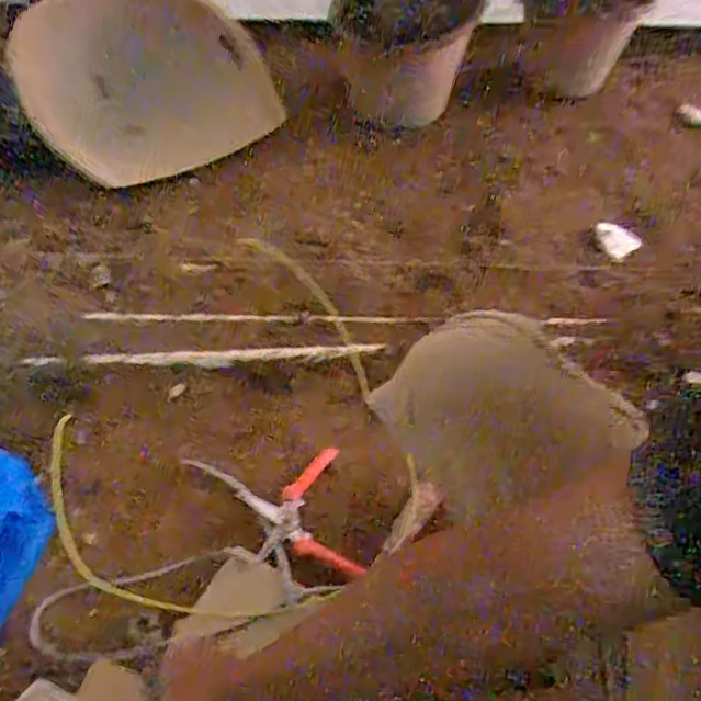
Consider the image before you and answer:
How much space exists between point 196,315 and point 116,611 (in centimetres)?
42.4

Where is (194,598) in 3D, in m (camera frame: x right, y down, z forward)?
(-0.159, 0.251, 0.631)

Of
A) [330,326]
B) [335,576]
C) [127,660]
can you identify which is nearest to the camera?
[127,660]

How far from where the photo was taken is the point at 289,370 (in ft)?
2.784

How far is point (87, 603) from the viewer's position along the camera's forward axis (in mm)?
612

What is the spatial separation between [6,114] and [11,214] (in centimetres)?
13.4

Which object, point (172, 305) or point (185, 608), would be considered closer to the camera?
point (185, 608)

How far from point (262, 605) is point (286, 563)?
55 millimetres

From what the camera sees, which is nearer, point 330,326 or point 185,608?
point 185,608

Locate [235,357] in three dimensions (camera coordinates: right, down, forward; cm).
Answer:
(-15.6, 1.1, 85.9)

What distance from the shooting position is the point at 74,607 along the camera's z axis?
61.0cm

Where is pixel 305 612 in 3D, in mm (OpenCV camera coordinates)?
(-46, 261, 628)

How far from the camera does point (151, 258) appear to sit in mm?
873

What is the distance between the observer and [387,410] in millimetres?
773

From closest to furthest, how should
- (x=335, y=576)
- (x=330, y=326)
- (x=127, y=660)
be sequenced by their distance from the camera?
(x=127, y=660) < (x=335, y=576) < (x=330, y=326)

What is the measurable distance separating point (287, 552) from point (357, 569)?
78 millimetres

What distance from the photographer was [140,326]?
2.975ft

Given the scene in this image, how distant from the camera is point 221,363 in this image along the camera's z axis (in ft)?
2.814

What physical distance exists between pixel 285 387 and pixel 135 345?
0.244m

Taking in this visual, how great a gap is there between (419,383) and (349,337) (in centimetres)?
18.9

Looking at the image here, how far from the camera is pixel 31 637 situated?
23.40 inches

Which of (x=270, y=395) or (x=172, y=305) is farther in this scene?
(x=172, y=305)

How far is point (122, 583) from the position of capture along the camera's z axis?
64.1cm
